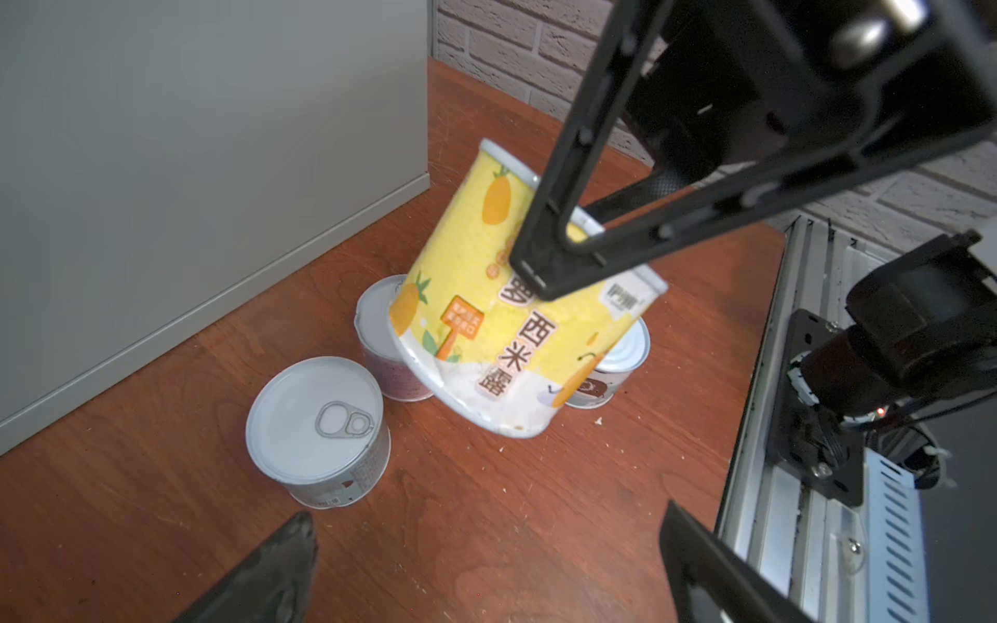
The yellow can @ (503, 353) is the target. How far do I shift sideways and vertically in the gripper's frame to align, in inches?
Move the gripper 0.2 in to the right and 1.4 in up.

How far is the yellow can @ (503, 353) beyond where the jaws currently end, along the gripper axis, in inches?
About 0.9 in, forward only.

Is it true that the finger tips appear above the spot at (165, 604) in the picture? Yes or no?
Yes.

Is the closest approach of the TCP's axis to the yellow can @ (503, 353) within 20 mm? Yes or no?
no

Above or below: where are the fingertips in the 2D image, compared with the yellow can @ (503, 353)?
In the 2D image, the fingertips are below the yellow can @ (503, 353).

